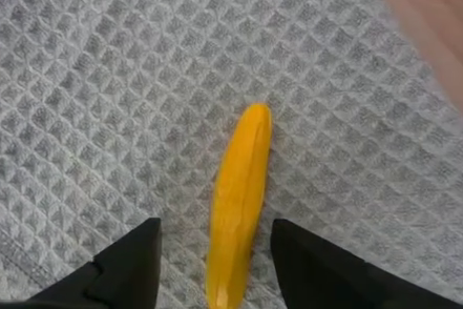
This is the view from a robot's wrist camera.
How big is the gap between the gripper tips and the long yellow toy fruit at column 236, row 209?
11 millimeters
